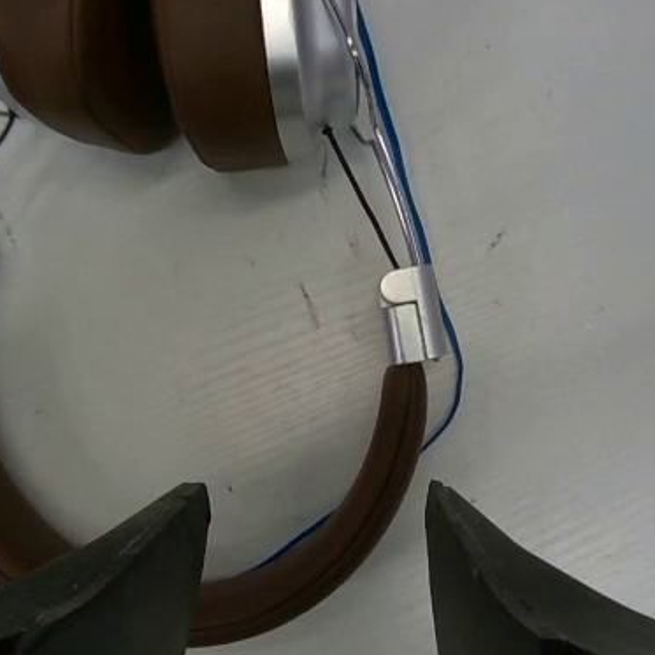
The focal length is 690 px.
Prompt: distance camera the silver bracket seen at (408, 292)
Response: 190 mm.

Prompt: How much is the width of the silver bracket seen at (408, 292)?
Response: 15 mm.

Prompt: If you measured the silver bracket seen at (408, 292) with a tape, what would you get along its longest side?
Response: 26 mm.

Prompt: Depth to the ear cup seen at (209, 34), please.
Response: 152 mm.

